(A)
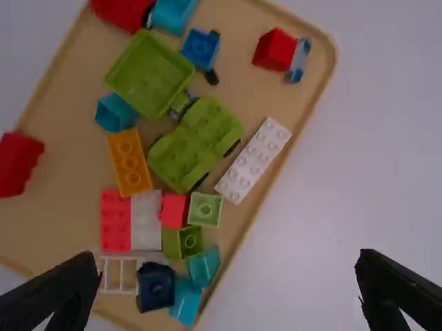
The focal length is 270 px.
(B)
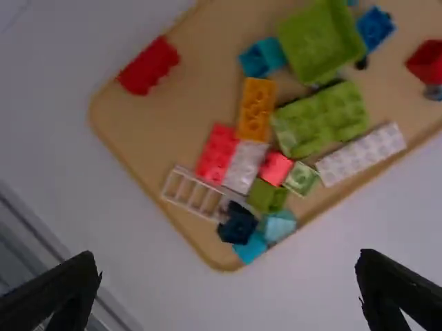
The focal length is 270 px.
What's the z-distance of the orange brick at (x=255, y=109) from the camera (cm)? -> 28.2 centimeters
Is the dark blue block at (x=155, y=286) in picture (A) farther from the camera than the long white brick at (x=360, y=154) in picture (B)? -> Nope
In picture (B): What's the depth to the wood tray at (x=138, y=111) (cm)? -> 31.0 centimeters
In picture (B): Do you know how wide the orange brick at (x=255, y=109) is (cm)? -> 3.3 centimeters
